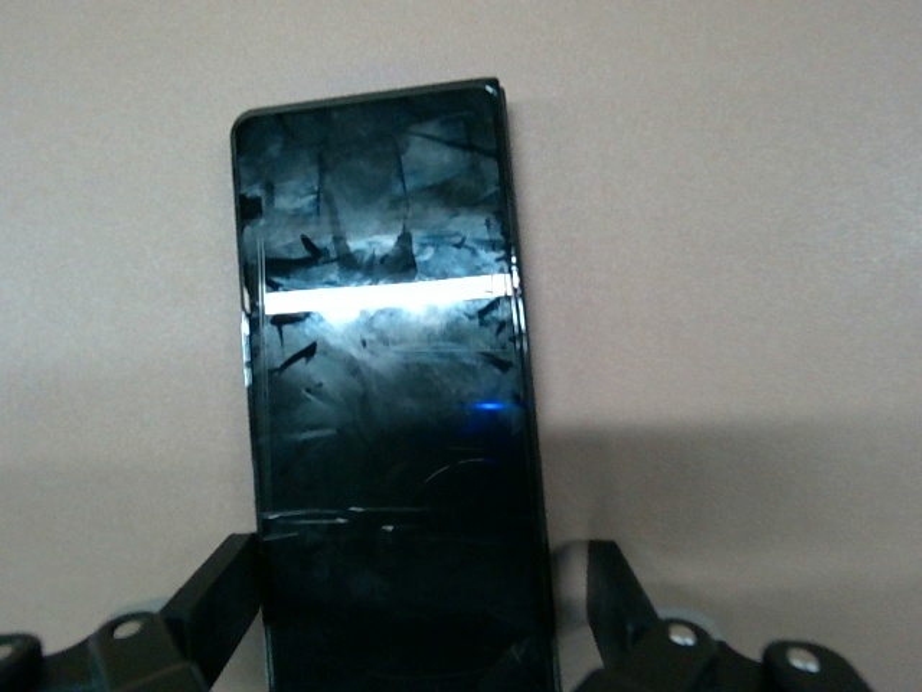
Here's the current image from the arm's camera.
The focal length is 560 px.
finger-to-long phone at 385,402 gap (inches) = 2.2
